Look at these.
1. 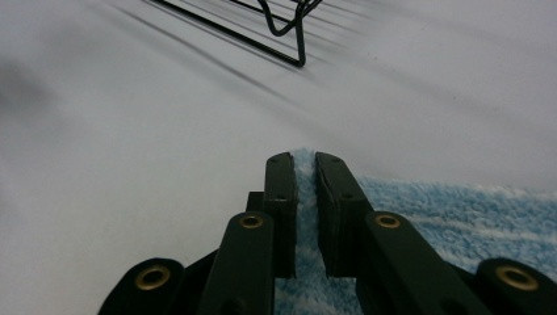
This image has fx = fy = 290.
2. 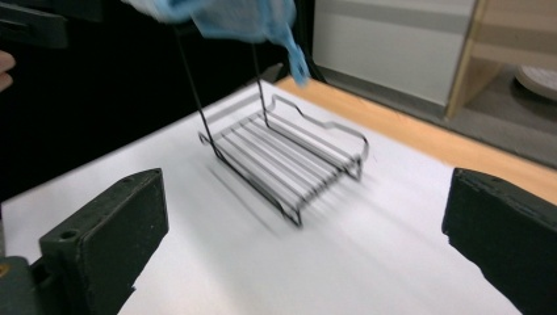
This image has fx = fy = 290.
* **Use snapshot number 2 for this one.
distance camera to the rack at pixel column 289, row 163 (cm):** 42.2
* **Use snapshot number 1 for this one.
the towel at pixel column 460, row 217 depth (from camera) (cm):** 9.7
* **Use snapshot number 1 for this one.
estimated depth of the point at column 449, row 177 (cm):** 13.3
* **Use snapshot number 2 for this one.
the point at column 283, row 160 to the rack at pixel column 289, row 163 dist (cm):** 1.2
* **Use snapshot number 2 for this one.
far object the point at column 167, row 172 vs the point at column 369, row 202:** point at column 167, row 172
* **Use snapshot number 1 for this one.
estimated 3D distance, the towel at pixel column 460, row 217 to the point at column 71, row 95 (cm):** 24.6
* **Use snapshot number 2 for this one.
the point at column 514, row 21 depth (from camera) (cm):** 106.3
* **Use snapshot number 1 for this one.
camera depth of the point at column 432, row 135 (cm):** 14.6
